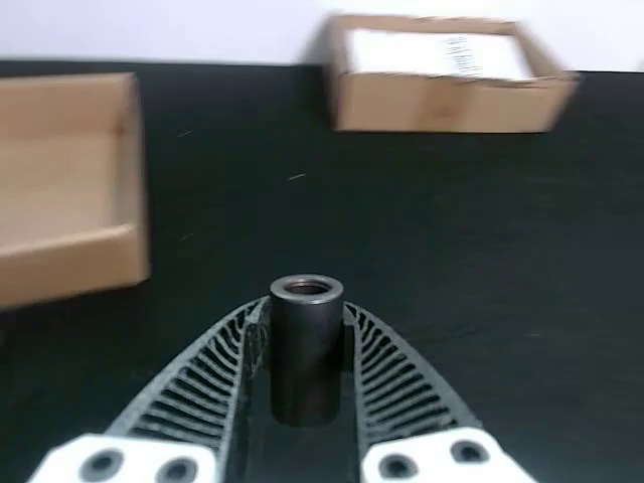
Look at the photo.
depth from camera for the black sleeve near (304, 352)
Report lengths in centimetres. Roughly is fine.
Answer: Roughly 12 cm.
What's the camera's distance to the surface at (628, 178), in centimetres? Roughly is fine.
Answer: Roughly 36 cm.
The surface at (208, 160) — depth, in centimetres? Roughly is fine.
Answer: Roughly 34 cm.
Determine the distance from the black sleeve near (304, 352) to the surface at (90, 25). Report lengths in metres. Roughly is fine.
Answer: Roughly 0.37 m.
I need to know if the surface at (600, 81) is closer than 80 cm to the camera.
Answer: Yes.
